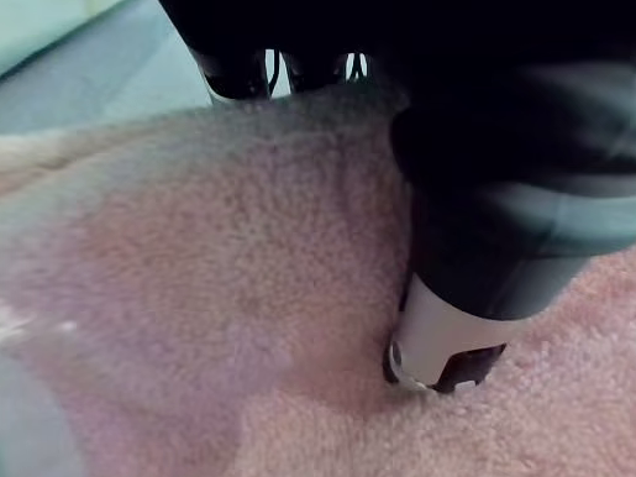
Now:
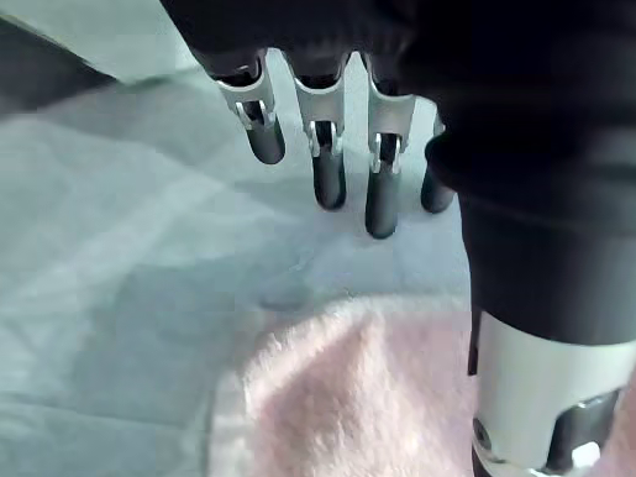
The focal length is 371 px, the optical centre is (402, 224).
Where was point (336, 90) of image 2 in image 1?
moved
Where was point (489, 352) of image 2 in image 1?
moved
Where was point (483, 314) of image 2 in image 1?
on the gripper
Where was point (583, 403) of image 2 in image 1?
moved
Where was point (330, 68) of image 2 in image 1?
moved
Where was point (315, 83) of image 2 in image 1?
moved
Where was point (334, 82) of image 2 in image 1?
moved
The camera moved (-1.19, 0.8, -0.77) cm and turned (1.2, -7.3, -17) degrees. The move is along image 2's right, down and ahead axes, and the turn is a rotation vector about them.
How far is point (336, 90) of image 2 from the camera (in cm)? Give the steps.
Same point in image 1: it moved, so can't triangulate
Depth by eye ≈ 12.5 cm
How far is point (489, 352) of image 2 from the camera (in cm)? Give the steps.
Same point in image 1: it moved, so can't triangulate
Depth by eye ≈ 6.7 cm
